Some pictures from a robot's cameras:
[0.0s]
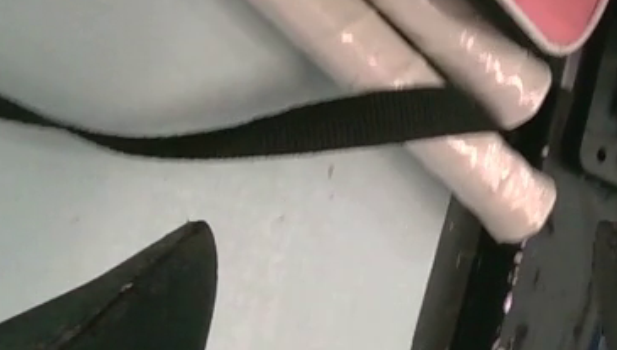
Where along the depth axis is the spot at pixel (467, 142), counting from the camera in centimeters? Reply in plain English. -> 26 cm or so.
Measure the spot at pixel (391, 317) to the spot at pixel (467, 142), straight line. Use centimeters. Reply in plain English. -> My estimate is 7 cm.
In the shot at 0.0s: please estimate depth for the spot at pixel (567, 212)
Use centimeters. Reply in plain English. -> Approximately 32 cm.
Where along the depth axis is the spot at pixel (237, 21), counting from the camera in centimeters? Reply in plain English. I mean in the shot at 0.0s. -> I'd estimate 25 cm.
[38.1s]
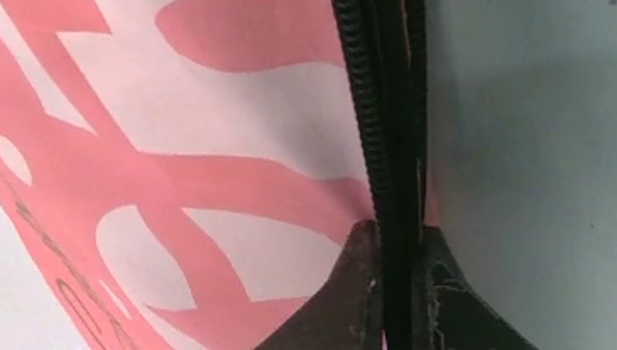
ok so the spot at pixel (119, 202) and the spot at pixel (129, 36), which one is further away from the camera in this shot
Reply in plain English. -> My answer is the spot at pixel (119, 202).
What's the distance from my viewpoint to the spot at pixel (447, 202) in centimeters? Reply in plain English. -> I'd estimate 15 cm.
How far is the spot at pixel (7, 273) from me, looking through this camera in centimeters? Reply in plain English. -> The depth is 48 cm.
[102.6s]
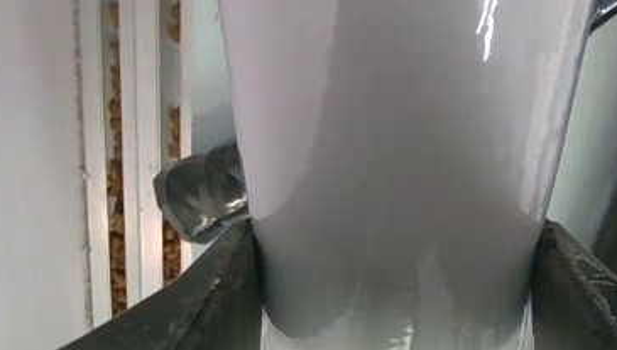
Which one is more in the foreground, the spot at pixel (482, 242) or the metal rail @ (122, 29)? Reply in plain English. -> Closer: the spot at pixel (482, 242)
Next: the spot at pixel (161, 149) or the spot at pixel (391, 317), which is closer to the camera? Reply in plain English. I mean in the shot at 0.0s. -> The closer one is the spot at pixel (161, 149).
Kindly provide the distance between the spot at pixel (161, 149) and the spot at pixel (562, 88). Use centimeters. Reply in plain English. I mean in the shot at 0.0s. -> Roughly 18 cm in a straight line.
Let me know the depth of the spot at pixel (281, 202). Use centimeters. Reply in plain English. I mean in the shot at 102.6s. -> 12 cm or so.
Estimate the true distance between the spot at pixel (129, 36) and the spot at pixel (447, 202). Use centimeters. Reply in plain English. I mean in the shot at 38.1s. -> Roughly 8 cm in a straight line.
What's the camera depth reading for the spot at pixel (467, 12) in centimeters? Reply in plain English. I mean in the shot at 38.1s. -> The camera is 11 cm from the spot at pixel (467, 12).
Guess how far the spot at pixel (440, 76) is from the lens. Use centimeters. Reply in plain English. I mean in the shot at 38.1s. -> I'd say 13 cm.
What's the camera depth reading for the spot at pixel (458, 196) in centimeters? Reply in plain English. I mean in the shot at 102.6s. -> Close to 11 cm.
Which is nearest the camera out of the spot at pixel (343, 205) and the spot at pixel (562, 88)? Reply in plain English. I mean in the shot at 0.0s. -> It looks like the spot at pixel (343, 205) is nearer.
